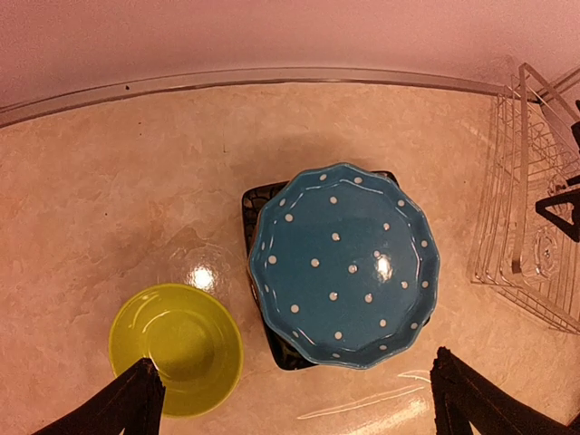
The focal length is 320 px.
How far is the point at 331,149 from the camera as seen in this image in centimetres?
39.3

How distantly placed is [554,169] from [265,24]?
0.635 meters

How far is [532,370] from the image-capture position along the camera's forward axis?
389 mm

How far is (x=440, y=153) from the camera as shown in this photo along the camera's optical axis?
0.436 metres

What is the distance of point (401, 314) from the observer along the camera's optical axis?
30.0cm

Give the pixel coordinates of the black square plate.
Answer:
[256,203]

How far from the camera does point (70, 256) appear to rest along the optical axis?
0.956 ft

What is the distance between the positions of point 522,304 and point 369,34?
0.475m

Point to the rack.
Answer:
(526, 208)

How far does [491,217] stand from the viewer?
1.420ft

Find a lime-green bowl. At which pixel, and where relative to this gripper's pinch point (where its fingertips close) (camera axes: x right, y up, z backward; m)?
(176, 350), offset (-0.107, -0.071, -0.172)

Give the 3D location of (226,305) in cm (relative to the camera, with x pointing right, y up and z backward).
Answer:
(-6.7, -9.1, -32.0)

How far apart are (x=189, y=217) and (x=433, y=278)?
266 millimetres

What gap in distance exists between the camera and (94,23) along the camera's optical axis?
0.261 meters

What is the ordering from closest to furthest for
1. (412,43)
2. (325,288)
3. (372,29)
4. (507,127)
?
(325,288) < (372,29) < (412,43) < (507,127)

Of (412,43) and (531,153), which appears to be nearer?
(412,43)

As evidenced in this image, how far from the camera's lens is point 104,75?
1.137ft

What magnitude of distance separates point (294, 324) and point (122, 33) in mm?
364

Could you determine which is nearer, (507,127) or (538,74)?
(538,74)

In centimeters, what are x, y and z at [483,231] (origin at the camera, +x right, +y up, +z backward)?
(28.9, -2.0, -42.2)

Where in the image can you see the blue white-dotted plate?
[344,264]
